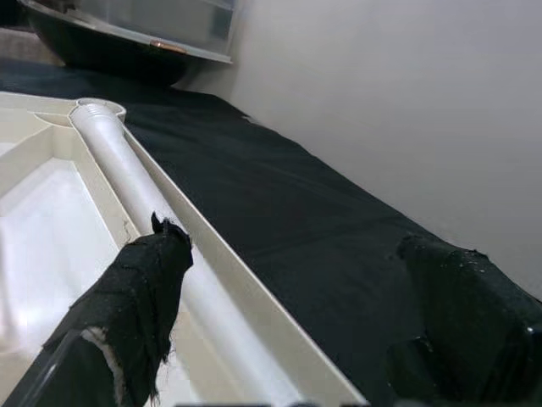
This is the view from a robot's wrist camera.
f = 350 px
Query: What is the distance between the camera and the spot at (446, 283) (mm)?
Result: 81 mm
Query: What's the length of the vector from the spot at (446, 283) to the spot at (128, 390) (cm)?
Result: 7.1 cm
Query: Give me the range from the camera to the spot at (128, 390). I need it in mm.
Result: 66 mm
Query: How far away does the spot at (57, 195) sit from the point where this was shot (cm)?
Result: 28.4 cm
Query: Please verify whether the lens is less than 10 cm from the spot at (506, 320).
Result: yes
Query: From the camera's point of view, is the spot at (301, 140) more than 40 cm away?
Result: yes
